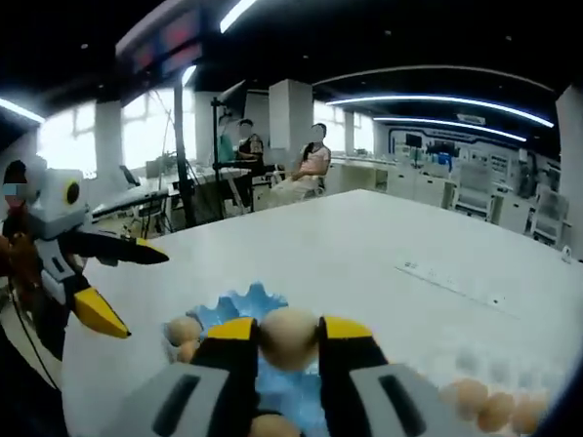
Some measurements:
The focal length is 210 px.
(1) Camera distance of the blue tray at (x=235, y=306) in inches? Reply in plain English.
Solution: 8.7in, roughly.
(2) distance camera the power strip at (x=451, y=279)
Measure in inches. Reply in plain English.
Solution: 11.0in from the camera.
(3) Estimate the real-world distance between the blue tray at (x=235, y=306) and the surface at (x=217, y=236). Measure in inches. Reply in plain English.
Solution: approx 11.6in
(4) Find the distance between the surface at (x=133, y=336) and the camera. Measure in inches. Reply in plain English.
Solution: It's 6.8in away.
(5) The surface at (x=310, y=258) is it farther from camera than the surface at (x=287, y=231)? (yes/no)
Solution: No.
